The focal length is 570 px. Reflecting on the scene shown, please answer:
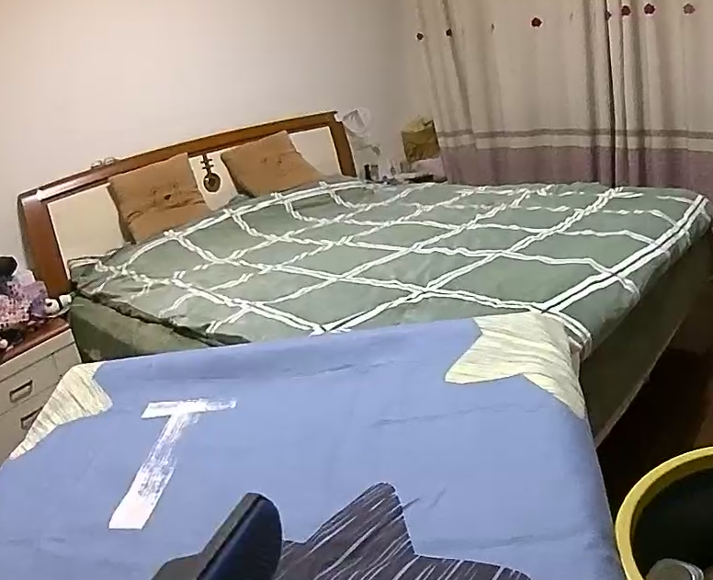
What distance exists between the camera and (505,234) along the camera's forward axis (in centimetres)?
169.8

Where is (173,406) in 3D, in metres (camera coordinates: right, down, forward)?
(-0.207, 0.121, 0.596)

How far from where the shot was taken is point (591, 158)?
114.53 inches

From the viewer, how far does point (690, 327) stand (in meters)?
2.191

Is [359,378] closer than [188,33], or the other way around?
[359,378]

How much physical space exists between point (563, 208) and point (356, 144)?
1833 mm

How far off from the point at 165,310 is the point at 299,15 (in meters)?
2.206

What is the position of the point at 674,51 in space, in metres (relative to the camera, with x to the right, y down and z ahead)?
(1.541, -1.291, 2.391)

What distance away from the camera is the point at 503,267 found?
137.9 centimetres

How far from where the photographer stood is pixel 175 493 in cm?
44.4

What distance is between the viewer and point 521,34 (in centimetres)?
300.0

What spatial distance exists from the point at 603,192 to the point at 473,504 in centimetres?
198.2

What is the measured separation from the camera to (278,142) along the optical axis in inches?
117.00

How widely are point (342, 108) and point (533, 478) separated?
326.8cm

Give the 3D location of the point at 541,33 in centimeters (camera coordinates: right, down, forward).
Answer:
(97.8, -150.8, 290.8)

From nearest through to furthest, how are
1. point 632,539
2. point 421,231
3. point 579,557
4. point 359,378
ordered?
1. point 579,557
2. point 632,539
3. point 359,378
4. point 421,231

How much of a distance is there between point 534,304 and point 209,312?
861 mm

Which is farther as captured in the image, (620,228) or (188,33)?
(188,33)

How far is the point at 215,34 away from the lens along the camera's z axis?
277.1 cm

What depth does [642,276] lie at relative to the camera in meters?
1.262

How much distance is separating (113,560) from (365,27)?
358.5cm

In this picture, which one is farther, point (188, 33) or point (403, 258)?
point (188, 33)

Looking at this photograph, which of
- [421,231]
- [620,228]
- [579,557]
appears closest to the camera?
[579,557]
